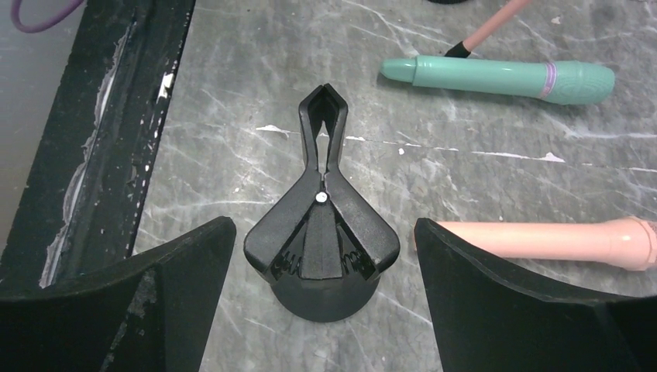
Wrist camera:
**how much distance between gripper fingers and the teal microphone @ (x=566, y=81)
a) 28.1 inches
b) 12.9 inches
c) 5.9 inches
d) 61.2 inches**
b)

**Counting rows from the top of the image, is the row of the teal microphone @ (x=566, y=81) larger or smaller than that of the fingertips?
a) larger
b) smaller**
b)

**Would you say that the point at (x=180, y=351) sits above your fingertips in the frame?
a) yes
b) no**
b)

